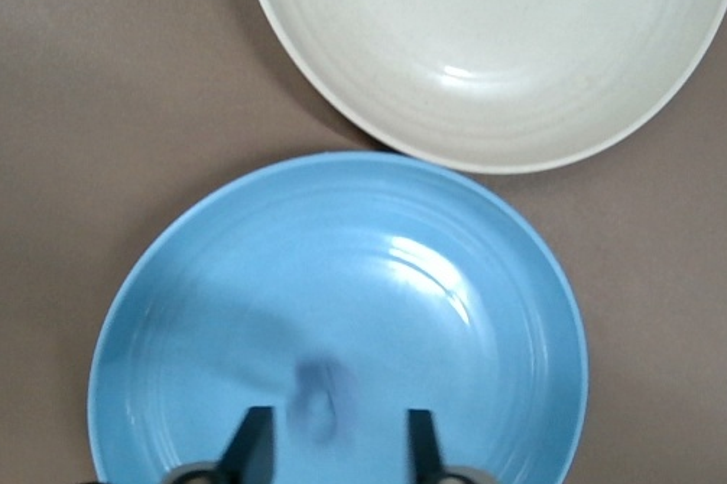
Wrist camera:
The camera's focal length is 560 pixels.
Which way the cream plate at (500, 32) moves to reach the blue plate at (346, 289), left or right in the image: left.
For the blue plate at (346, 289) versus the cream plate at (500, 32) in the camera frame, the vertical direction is down.
